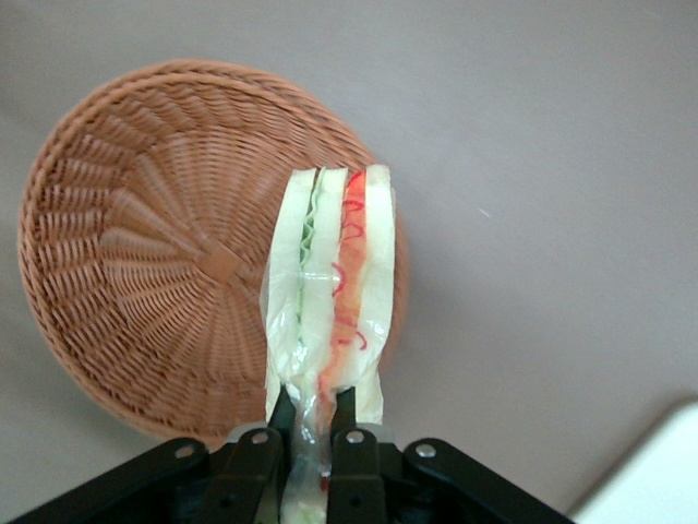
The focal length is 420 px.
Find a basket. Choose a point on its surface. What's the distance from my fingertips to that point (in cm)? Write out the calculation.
Where the fingertips would meet: pixel (320, 403), depth ≈ 16.3 cm
Basket: pixel (156, 186), depth ≈ 33.7 cm
Forward = object depth - fingertip depth = 33.7 - 16.3 = 17.4 cm
Right of the fingertips ≈ -14.4 cm
Down from the fingertips ≈ -11.8 cm
Straight-line distance = √(forward² + right² + down²) = √(17.4² + (-14.4)² + (-11.8)²) = 25.5 cm
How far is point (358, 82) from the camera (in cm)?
32.5
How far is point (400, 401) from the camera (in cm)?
37.9
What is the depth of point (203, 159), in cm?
33.0
